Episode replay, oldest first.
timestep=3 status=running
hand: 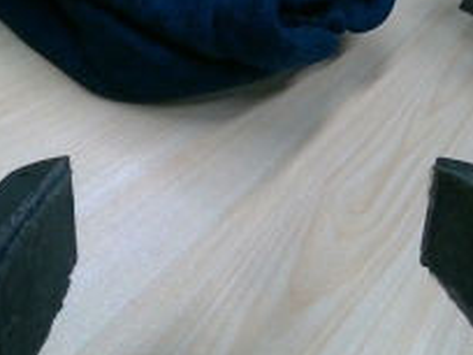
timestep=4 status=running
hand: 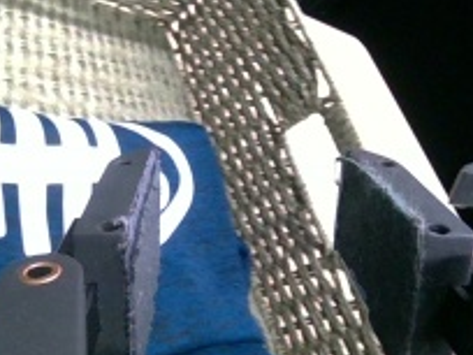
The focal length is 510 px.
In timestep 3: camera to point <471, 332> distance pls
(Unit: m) About 0.176 meters
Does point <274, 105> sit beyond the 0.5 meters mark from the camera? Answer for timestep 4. No
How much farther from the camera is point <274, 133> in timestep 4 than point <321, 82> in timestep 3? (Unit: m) 0.087 meters
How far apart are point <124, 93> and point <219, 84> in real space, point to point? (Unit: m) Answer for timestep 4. About 0.073 meters
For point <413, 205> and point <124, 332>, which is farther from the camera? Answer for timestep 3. Point <413, 205>
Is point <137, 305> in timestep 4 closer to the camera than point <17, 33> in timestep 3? Yes
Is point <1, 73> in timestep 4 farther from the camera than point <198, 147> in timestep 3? Yes
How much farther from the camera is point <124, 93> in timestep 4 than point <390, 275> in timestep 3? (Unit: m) 0.166 meters
